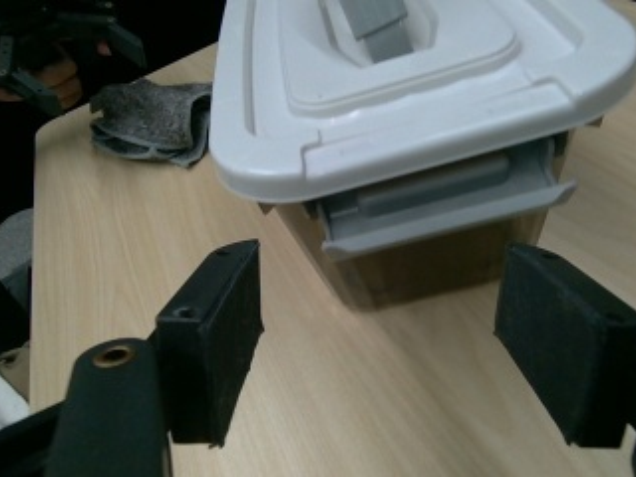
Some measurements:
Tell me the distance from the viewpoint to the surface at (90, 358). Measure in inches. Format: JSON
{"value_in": 2.6}
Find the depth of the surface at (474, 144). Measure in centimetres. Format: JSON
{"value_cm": 14.4}
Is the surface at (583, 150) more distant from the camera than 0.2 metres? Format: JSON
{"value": true}
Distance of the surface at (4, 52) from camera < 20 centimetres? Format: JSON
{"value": false}
